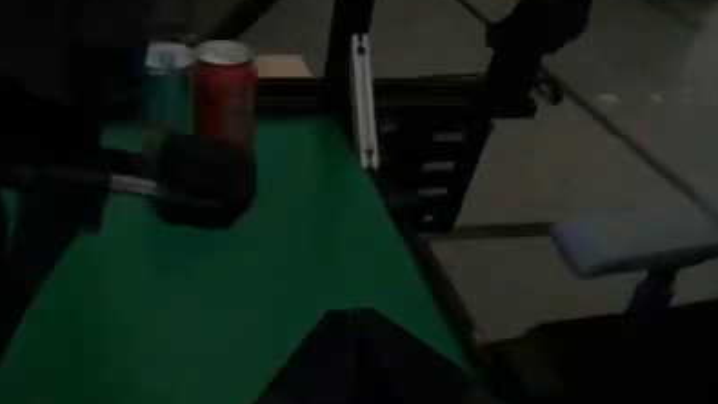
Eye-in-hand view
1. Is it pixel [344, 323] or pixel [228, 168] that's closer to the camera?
pixel [344, 323]
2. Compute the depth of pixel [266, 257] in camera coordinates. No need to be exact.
0.51 metres
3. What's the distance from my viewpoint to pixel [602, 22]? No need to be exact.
4.17 metres
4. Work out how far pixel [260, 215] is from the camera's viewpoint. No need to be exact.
0.55 metres
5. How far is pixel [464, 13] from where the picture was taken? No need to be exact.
3.80 metres
